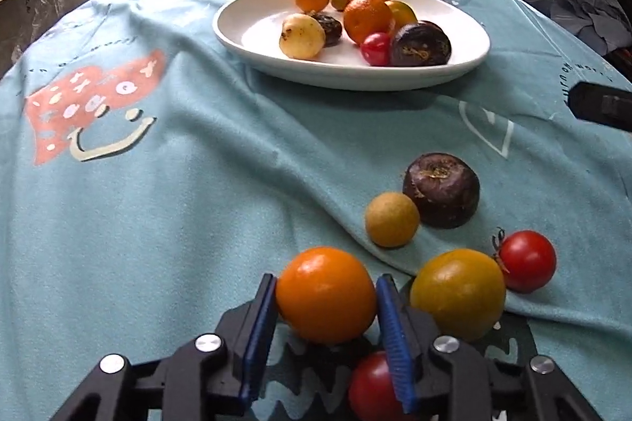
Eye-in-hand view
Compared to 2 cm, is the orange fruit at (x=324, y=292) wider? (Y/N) Y
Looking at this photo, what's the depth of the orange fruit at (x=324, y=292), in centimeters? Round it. Estimated at 11 cm.
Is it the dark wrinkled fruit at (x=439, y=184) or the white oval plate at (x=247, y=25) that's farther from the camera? The white oval plate is the farther one.
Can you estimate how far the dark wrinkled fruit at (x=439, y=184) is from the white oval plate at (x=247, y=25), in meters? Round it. approx 0.24 m
